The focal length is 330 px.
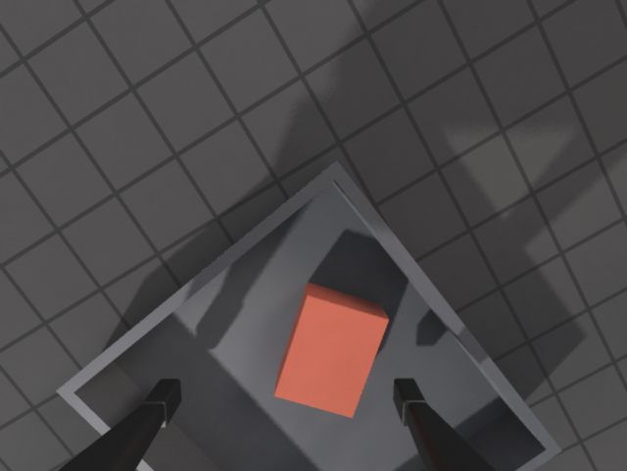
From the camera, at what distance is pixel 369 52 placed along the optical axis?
14.2 centimetres

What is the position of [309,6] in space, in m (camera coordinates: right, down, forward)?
(-0.002, -0.096, 0.139)

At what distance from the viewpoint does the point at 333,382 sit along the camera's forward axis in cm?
14.2

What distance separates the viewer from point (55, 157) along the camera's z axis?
0.480 feet

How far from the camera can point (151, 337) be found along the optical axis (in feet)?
0.516

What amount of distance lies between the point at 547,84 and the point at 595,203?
5.9 cm

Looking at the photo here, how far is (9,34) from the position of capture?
5.45 inches

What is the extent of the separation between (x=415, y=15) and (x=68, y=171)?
166 millimetres

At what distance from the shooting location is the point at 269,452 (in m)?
0.168

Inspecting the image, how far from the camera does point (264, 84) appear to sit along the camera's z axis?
5.63 inches

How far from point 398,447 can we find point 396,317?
0.230 feet

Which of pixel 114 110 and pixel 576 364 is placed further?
pixel 576 364

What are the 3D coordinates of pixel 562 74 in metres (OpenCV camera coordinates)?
(0.109, -0.070, 0.144)

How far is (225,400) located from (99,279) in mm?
84

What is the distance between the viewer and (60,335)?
0.159m

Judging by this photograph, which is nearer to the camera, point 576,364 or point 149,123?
point 149,123

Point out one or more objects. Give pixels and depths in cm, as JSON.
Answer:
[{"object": "block", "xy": [330, 350], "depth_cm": 14.0}, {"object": "tray", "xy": [253, 338], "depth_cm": 15.8}]
